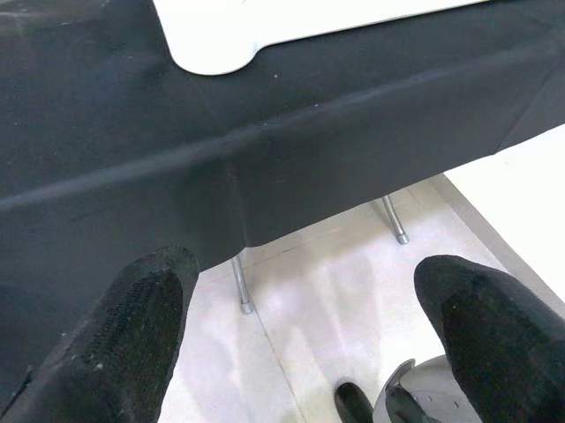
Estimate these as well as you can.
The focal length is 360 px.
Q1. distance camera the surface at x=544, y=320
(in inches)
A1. It's about 2.5 in away.

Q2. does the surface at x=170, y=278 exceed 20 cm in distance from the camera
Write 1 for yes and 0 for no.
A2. 0

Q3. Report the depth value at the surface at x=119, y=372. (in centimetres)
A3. Its depth is about 6.1 cm.

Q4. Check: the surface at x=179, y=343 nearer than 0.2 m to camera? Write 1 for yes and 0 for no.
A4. 1

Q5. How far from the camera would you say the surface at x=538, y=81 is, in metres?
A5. 0.288 m.

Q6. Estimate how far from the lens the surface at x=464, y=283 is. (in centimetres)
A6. Somewhere near 8.0 cm.

